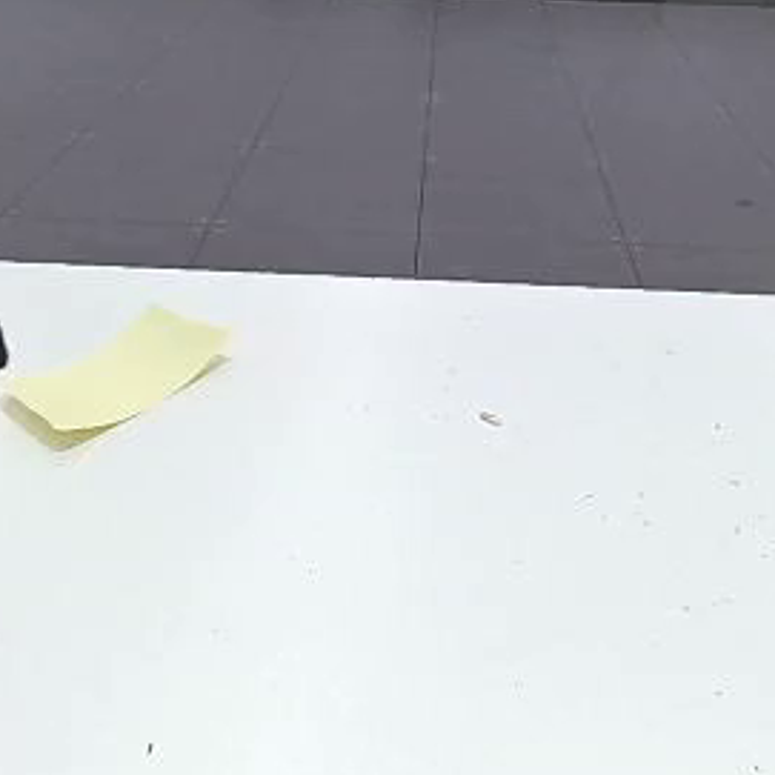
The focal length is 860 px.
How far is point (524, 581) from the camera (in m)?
0.292
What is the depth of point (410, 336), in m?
0.415
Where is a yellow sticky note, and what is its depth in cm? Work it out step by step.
Position in the image: (161, 350)
Edges: (39, 417), (210, 324)
Span in the image = sqrt((210 - 39)^2 + (417 - 324)^2) = 195 px
Physical span ≈ 8.4 cm
Distance from the camera = focal length * physical span / span in the image = 860 * 8.4 / 195 = 37.0 cm
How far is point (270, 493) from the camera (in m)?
0.323
